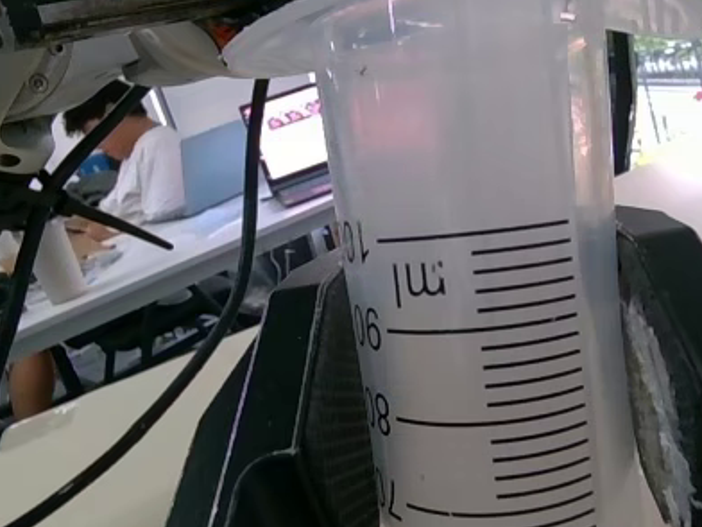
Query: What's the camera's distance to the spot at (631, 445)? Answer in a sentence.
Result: The camera is separated from the spot at (631, 445) by 83mm.
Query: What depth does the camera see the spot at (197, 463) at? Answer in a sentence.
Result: Relative to the camera, the spot at (197, 463) sits at a depth of 65mm.
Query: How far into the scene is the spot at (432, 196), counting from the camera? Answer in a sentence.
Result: The camera's distance to the spot at (432, 196) comes out to 73mm.
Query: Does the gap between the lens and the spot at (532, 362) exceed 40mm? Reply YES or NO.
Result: YES
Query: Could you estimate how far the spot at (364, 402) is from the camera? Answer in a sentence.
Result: The spot at (364, 402) has a depth from the camera of 85mm.
